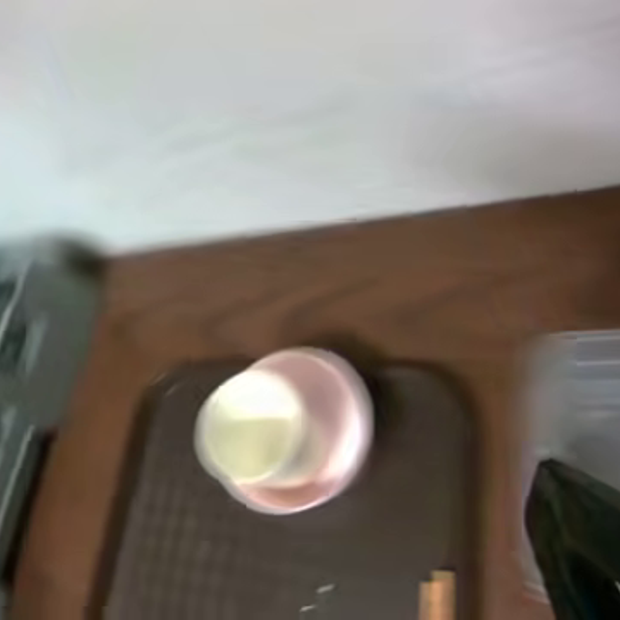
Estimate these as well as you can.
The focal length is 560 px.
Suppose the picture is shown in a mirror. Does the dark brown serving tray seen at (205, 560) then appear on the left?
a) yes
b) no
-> b
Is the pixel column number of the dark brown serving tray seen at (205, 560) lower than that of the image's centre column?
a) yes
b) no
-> a
